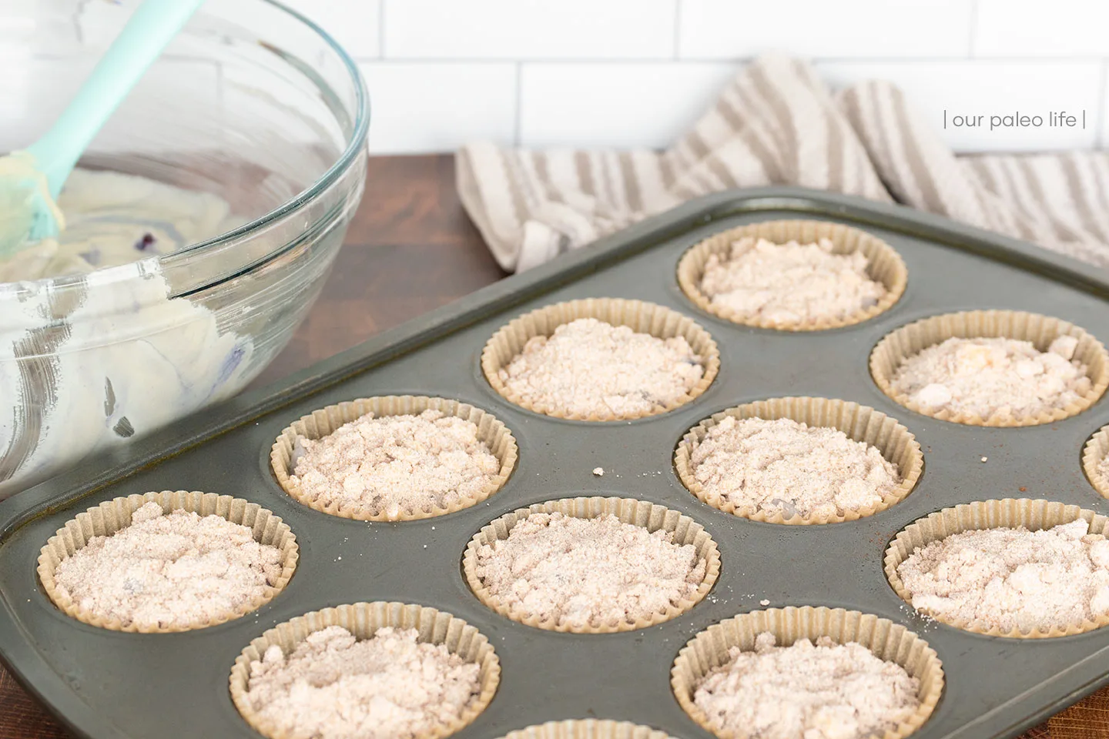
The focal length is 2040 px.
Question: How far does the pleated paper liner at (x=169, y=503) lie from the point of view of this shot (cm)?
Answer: About 57.1cm from the camera.

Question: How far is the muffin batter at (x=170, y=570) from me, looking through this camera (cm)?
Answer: Approximately 54.5cm.

